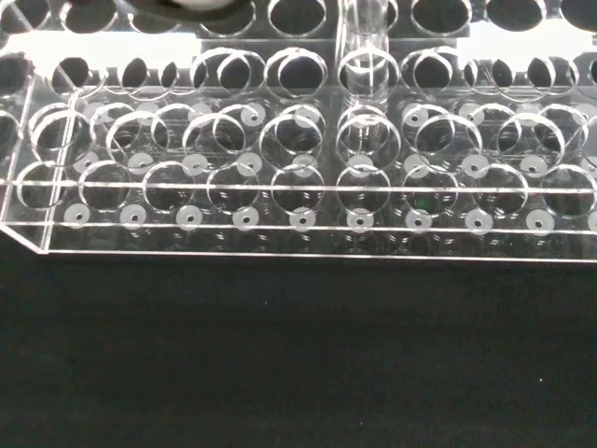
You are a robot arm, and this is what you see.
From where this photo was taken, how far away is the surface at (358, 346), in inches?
Maybe 8.8 inches.

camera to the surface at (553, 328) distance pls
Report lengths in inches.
Somewhere near 8.8 inches.

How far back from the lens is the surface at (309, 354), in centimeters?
22.3 centimeters.

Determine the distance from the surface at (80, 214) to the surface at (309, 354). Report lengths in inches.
roughly 4.3 inches

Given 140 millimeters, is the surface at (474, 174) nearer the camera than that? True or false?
False.

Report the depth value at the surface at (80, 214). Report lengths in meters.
The camera is 0.238 meters from the surface at (80, 214).

